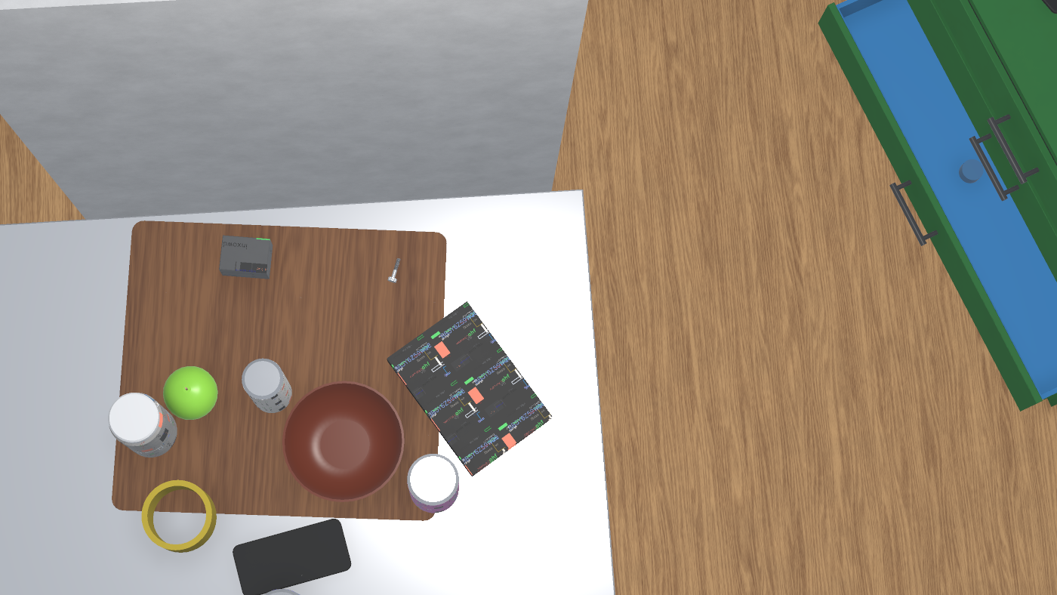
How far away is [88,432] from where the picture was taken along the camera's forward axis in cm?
250.8

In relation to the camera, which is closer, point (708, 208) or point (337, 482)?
point (337, 482)

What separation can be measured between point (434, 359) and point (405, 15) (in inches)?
18.01

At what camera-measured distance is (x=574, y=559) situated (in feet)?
8.195

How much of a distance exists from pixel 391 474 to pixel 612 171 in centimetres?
116.5

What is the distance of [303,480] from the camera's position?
2474 millimetres

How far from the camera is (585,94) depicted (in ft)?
11.523

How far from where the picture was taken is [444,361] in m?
2.520

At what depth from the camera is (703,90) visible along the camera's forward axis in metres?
3.523

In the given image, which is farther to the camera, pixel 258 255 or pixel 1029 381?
pixel 1029 381

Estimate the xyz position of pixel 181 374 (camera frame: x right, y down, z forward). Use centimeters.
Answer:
(-45.5, 10.1, 246.8)

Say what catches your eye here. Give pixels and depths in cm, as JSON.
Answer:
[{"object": "bowl", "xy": [343, 441], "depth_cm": 251.3}, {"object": "phone", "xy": [291, 557], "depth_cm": 247.7}]

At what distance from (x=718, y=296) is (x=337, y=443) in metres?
1.128

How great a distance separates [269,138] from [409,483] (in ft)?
2.602

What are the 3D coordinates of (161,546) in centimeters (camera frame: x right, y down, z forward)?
(-47.5, 32.2, 243.4)

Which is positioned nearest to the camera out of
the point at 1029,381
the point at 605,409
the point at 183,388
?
the point at 183,388

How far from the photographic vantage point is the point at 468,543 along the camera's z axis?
249.7cm

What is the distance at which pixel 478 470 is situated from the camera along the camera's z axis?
98.16 inches
